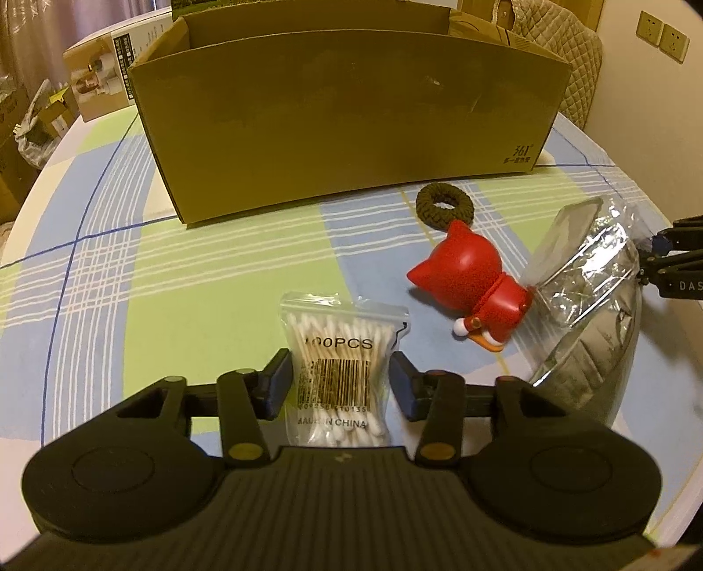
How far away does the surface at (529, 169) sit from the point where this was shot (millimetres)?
285 millimeters
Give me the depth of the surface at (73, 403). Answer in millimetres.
140 millimeters
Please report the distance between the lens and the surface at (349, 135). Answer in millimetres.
205 millimeters
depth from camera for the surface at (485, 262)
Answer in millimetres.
165 millimeters
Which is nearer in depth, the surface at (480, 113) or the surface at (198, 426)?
the surface at (198, 426)
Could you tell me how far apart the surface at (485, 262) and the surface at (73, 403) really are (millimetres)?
259 millimeters
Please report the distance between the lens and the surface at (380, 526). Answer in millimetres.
41 millimeters
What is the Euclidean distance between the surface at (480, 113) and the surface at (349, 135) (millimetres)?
107 millimeters
